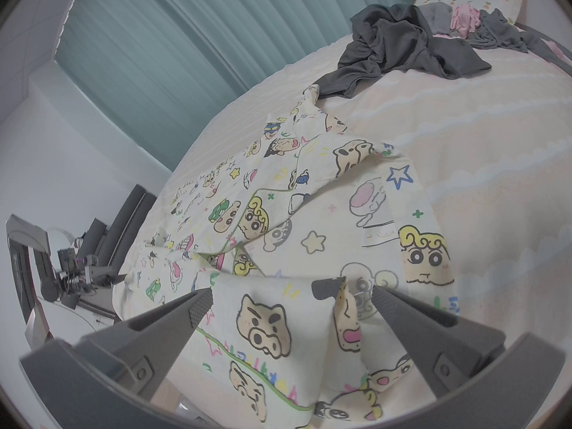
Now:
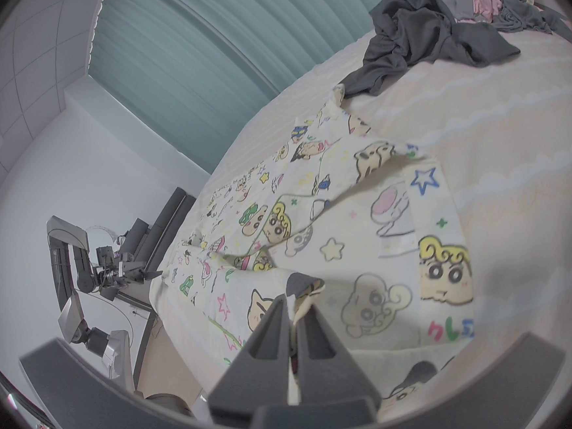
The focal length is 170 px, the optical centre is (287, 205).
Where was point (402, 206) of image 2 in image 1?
[380, 199]
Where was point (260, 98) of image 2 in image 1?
[226, 92]
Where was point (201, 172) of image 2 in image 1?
[162, 168]
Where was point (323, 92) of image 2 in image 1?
[295, 91]
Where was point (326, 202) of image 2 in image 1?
[305, 196]
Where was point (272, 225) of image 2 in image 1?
[249, 220]
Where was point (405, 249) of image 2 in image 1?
[386, 238]
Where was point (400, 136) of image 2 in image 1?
[375, 136]
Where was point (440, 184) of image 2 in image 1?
[413, 180]
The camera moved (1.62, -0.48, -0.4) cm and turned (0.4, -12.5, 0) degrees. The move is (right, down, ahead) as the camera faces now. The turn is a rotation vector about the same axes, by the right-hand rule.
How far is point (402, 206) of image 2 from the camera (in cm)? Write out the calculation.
Match in image 1: (380, 199)
Lens distortion: too large to triangulate
Estimated depth: about 12.0 cm
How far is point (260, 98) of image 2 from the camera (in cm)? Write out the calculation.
Match in image 1: (226, 92)
Lens distortion: too large to triangulate
Estimated depth: about 142.5 cm
